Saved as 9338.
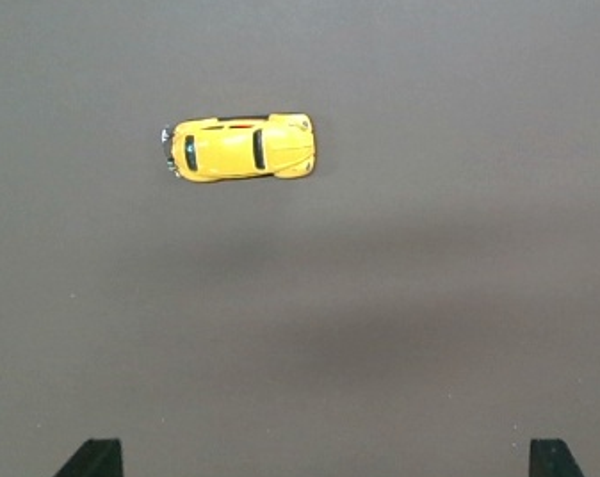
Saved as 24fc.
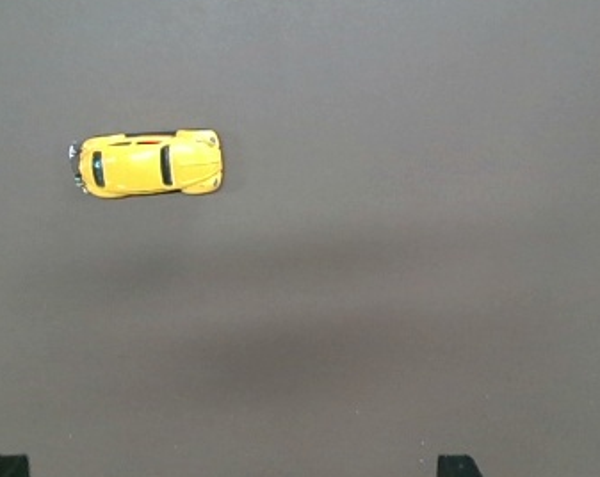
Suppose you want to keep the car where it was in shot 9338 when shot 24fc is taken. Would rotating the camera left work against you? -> no
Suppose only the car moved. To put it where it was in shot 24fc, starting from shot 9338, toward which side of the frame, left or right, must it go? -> left
